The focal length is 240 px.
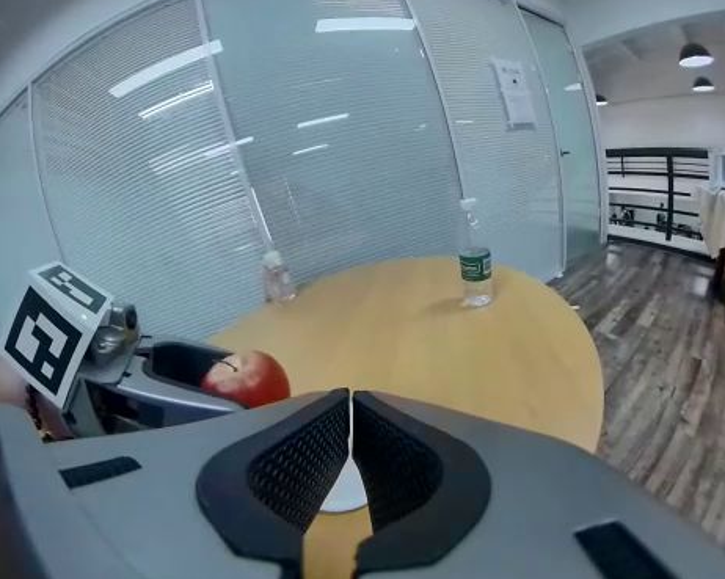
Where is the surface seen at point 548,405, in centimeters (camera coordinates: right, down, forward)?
(23.7, 15.1, 24.6)

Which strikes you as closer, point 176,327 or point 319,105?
point 319,105

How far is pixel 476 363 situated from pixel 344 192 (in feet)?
2.97

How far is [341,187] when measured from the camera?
1.01m

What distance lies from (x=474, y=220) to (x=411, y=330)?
253mm

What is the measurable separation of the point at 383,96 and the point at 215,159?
82.5 centimetres

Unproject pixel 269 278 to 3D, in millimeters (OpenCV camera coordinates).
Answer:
(-335, -37, 812)

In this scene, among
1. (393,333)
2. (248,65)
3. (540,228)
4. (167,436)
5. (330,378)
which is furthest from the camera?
(540,228)

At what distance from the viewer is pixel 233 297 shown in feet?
3.28

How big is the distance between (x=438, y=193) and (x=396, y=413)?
1.27 metres

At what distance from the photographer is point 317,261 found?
42.38 inches

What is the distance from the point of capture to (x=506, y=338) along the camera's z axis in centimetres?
38.2

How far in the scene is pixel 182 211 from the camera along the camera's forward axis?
0.82 m

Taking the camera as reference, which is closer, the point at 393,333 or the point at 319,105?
the point at 393,333

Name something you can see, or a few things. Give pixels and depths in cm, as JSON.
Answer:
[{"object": "apple", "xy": [247, 374], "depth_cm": 17.3}]

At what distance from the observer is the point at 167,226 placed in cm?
81.8

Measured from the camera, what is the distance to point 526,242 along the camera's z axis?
4.857ft

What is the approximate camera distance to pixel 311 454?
75mm
